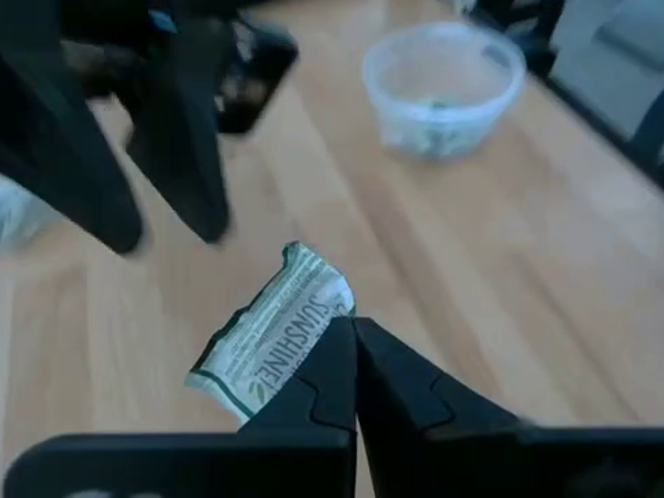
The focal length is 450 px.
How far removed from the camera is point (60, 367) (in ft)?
0.813

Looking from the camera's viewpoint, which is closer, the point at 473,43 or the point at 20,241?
the point at 20,241

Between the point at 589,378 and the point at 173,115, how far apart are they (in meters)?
0.230

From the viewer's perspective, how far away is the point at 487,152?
33.1cm

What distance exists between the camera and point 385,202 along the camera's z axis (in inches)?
12.15

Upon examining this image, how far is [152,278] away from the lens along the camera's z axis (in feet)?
0.924

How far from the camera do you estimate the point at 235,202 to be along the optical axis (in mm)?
317

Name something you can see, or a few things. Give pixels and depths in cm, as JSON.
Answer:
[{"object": "Stevia sachet", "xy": [274, 336], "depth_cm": 12.4}]

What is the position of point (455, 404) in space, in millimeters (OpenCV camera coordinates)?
(18, 22, 65)

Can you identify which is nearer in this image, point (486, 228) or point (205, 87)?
point (205, 87)

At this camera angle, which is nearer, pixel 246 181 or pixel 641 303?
pixel 641 303

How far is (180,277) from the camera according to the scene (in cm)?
28.1

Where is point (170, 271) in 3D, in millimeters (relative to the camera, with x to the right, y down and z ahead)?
(-105, 15, 284)

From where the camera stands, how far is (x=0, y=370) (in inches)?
9.77

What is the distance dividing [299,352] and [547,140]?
0.954ft

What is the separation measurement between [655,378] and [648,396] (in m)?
0.011

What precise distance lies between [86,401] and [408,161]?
0.259 metres

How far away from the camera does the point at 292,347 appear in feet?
0.404
